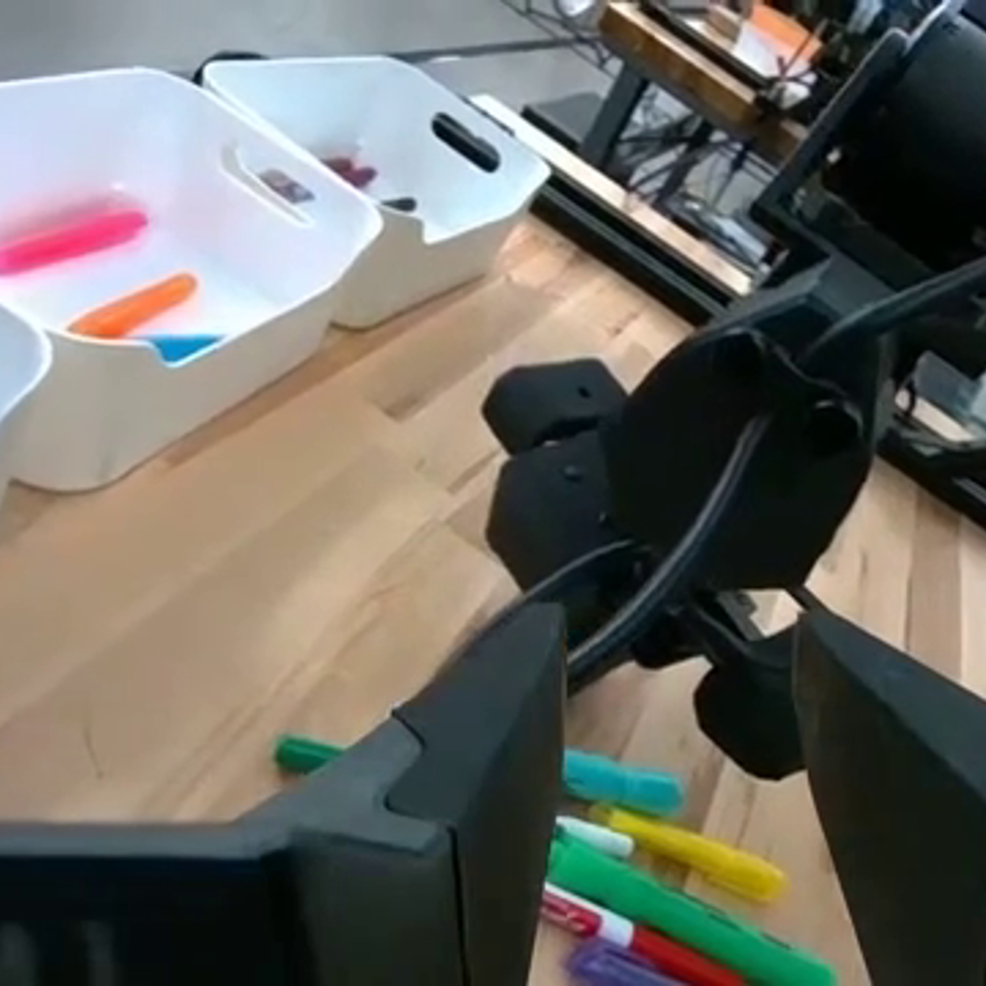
In normalised coordinates running from -1 at the right edge to +1 at the left edge, is the pink marker at pixel x=102, y=231's horizontal coordinate positive or negative?
[1] positive
[2] negative
1
Which of the pink marker at pixel x=102, y=231 or the green marker at pixel x=590, y=875 does not have the other one to its right, from the camera's view?
[1] the green marker
[2] the pink marker
1
